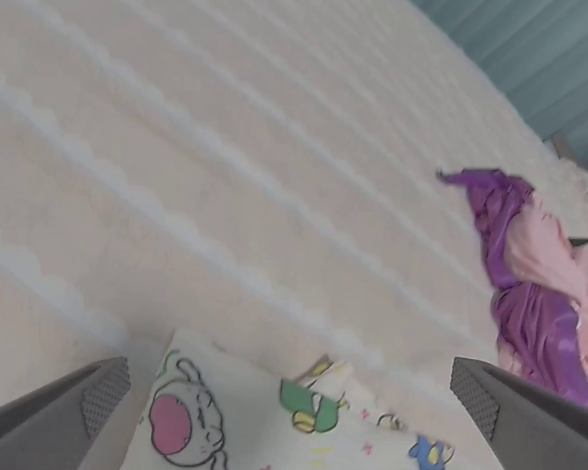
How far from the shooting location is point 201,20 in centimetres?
30.9

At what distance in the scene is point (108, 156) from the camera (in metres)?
0.204

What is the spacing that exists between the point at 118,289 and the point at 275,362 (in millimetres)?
106

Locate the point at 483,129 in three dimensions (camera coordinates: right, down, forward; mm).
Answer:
(415, -222, 668)

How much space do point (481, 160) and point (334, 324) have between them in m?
0.493

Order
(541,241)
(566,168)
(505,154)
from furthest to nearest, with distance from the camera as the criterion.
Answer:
1. (566,168)
2. (505,154)
3. (541,241)

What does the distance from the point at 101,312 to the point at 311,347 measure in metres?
0.137

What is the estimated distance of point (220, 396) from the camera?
16.1 cm

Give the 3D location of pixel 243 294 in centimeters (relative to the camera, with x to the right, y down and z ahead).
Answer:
(-3.3, 3.9, 22.2)

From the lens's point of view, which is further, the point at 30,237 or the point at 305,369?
the point at 305,369

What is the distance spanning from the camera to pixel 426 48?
2.305 feet

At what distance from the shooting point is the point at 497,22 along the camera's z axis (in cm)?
114.3

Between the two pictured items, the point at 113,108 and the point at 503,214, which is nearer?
the point at 113,108

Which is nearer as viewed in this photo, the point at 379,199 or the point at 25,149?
the point at 25,149

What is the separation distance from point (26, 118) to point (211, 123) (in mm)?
138

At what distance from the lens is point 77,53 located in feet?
0.708

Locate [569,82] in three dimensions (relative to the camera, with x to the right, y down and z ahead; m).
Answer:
(1.289, -0.676, 1.236)

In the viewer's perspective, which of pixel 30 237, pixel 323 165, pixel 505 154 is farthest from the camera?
pixel 505 154

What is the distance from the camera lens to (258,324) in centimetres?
22.0

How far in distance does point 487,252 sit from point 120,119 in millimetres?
448

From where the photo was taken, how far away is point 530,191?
55.7cm

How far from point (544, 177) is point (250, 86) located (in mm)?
939

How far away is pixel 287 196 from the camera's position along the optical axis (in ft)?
0.912
